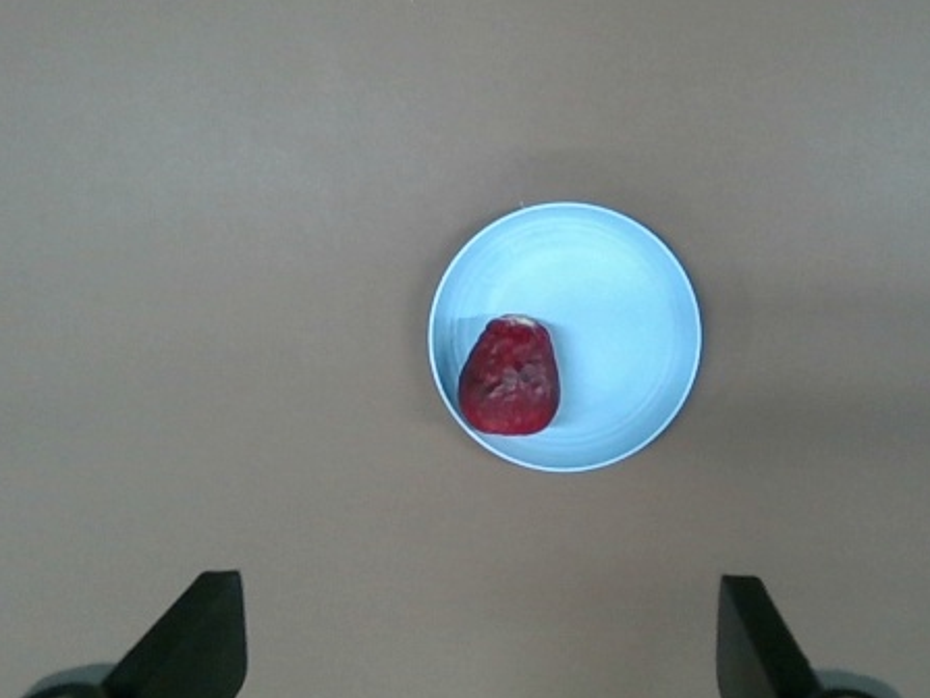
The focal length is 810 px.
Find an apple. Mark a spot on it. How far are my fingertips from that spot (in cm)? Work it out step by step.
Where the fingertips would meet: pixel (481, 622), depth ~ 16.4 cm
Apple: pixel (509, 374), depth ~ 54.3 cm
Forward = object depth - fingertip depth = 54.3 - 16.4 = 37.9 cm
Right of the fingertips ~ -0.5 cm
Down from the fingertips ~ -2.4 cm
Straight-line distance = sqrt(forward**2 + right**2 + down**2) = sqrt(37.9**2 + (-0.5)**2 + (-2.4)**2) = 38.0 cm
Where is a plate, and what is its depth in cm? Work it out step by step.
Pixel: (621, 318)
Opposite edges: (564, 202), (564, 470)
Size in pixels = 470 - 202 = 268 px
Physical size ~ 19.9 cm
Distance = focal length * physical size / size in pixels = 810 * 19.9 / 268 = 60.1 cm
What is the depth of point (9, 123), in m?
0.589
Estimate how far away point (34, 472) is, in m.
0.625
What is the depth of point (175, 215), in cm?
59.9
